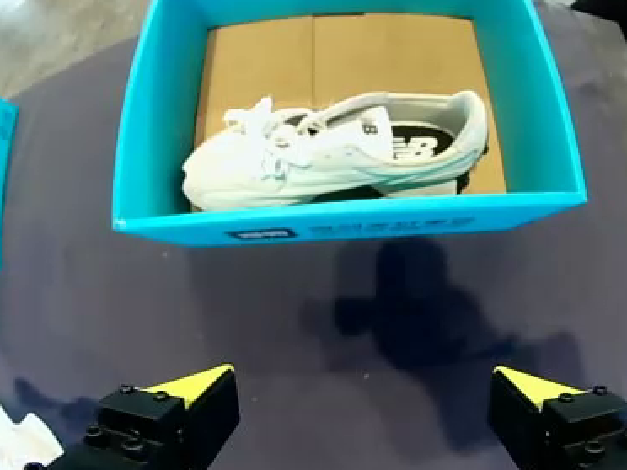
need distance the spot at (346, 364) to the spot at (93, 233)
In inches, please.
About 14.1 in apart.
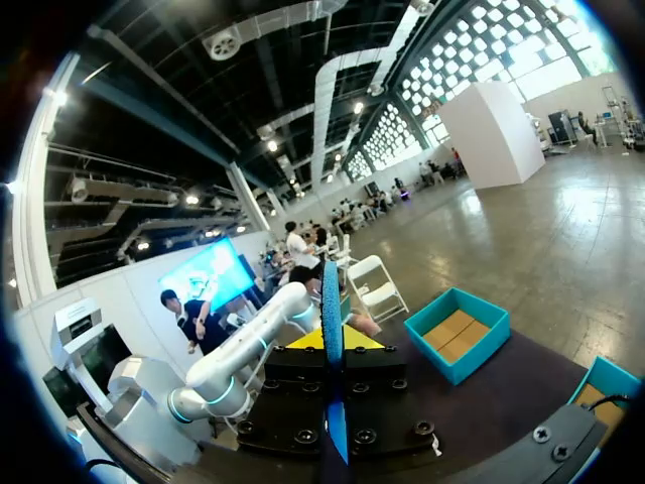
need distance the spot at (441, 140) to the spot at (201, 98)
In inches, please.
About 313.3 in apart.
